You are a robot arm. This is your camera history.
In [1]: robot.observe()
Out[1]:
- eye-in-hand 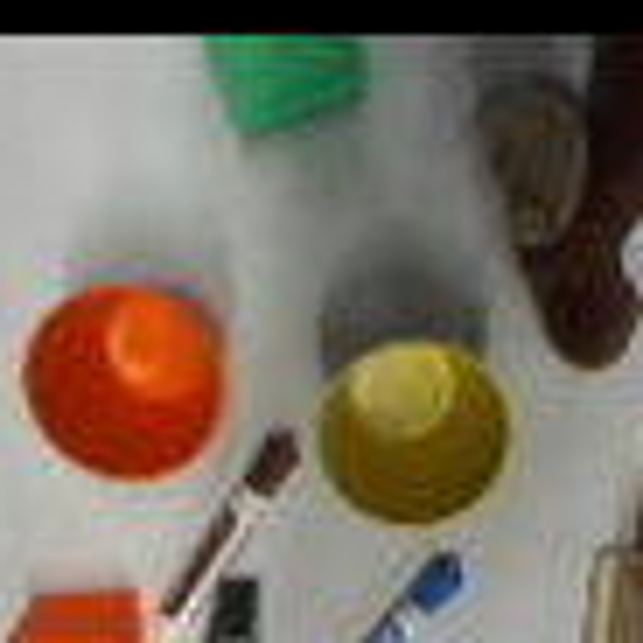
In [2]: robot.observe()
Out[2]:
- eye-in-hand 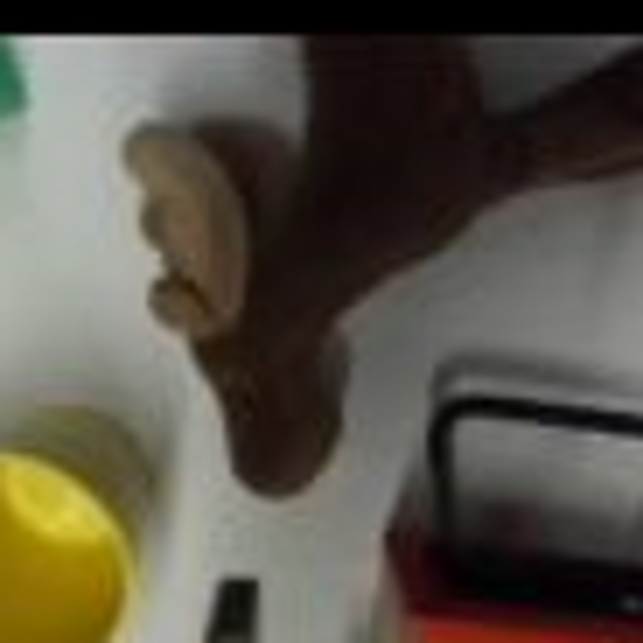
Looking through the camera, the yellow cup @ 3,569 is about 0.299 metres away.
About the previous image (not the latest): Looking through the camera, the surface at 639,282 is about 0.408 metres away.
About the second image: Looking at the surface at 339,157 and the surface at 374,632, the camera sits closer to the surface at 339,157.
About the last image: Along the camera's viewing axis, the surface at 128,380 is 0.320 metres out.
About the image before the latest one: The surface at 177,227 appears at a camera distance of 0.407 metres.
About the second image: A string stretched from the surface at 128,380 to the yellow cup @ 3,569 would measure 0.084 metres.
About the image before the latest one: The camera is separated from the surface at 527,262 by 0.367 metres.
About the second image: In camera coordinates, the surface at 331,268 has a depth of 0.262 metres.
